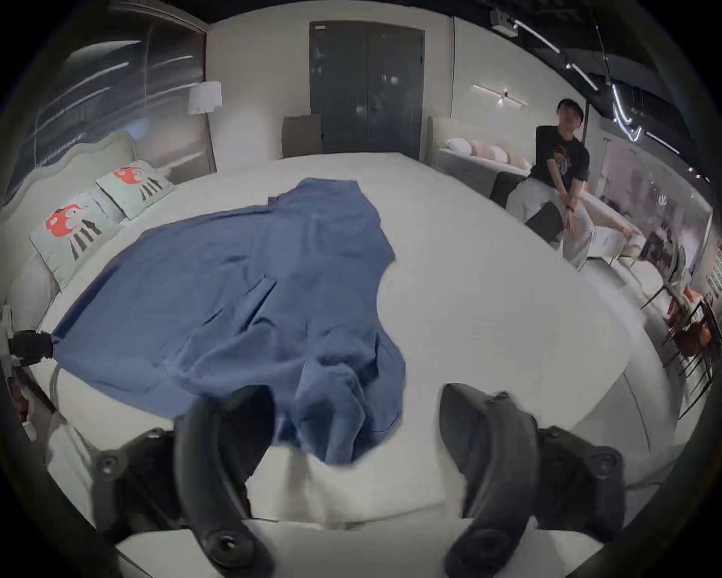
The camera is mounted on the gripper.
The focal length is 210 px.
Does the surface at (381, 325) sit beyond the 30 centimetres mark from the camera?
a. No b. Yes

a

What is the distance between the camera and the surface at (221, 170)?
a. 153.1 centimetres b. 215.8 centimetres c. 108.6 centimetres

b

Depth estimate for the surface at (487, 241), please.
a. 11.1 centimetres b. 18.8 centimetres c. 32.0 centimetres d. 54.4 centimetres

c

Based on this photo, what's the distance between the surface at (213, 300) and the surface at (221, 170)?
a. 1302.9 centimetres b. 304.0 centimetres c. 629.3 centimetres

b

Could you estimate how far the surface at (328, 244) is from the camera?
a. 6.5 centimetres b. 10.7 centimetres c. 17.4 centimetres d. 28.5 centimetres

d

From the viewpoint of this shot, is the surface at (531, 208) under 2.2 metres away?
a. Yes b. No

a

